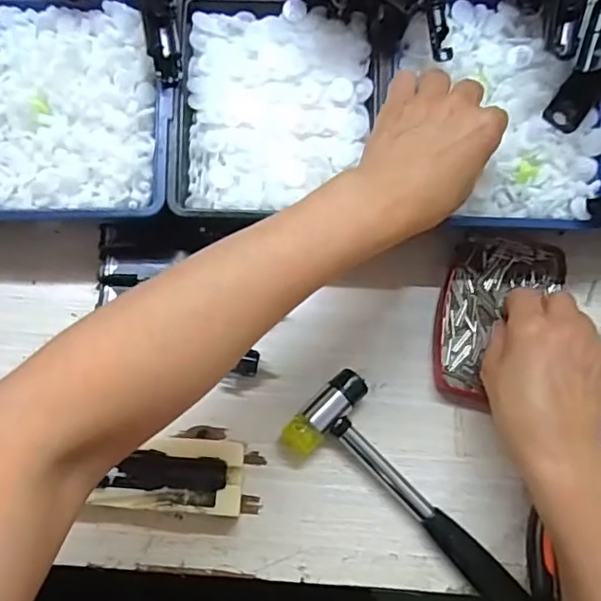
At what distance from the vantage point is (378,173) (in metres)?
0.297

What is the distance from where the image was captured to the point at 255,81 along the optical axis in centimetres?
38.3

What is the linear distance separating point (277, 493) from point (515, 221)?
24.2 cm

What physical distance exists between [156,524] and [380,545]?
5.75 inches

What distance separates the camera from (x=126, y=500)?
1.086 ft

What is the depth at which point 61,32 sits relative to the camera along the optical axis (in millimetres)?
366

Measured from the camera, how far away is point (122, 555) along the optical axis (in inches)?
13.40

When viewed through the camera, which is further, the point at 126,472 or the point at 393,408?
the point at 393,408

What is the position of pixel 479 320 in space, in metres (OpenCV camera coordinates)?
(0.125, 0.015, 0.402)

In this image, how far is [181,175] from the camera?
366 mm

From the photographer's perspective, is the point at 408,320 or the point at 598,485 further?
the point at 408,320

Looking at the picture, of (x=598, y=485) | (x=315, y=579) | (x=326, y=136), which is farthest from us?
(x=326, y=136)

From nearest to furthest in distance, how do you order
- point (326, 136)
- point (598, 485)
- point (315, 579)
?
point (598, 485) → point (315, 579) → point (326, 136)

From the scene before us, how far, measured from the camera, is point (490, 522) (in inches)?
14.31

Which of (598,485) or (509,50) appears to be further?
(509,50)

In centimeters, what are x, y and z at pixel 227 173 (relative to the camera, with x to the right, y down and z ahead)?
(-5.1, -8.6, 37.6)

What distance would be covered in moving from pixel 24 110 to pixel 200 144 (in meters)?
0.120

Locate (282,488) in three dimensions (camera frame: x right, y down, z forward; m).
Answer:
(-0.013, 0.125, 0.362)

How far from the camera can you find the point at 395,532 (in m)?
0.358

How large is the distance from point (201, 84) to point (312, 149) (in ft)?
0.294

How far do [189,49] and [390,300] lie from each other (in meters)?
0.227

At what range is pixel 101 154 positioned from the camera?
36.0 cm

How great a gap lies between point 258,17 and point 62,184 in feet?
0.589
